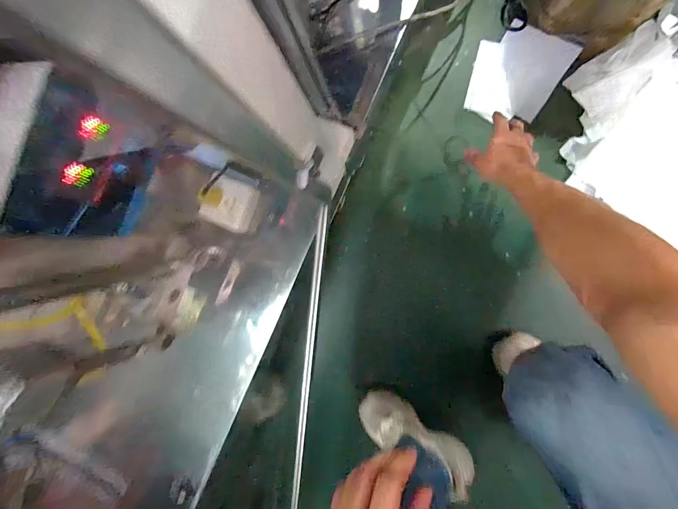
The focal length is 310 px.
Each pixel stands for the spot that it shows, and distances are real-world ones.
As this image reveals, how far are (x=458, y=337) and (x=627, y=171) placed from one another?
20.45 inches

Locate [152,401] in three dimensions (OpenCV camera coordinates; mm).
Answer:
(-528, 418, 875)

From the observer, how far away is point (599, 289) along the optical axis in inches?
11.22

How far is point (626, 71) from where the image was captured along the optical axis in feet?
1.911

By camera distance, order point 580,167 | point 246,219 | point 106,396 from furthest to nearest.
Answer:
1. point 106,396
2. point 580,167
3. point 246,219

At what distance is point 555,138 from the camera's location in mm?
702

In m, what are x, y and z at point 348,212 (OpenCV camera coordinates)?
(0.023, -0.106, 0.786)

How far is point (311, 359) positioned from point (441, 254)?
1.363 feet

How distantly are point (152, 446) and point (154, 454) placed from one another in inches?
0.76

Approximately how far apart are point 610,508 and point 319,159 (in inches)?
18.82

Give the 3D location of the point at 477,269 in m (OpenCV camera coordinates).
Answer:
(0.335, 0.036, 0.743)

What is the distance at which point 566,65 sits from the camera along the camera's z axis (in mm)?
657

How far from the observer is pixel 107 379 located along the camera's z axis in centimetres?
77.7

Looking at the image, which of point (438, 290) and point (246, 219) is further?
point (438, 290)

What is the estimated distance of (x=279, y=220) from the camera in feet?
2.563

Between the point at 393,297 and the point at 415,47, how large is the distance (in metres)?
0.592

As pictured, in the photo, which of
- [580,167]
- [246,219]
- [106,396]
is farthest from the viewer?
[106,396]

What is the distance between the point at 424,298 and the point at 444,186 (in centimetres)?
28.4

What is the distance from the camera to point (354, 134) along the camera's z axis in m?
0.559

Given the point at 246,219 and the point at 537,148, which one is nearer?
the point at 246,219

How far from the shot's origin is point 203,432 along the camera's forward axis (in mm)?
731

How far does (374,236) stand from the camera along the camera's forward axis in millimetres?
795

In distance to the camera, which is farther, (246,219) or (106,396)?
(106,396)
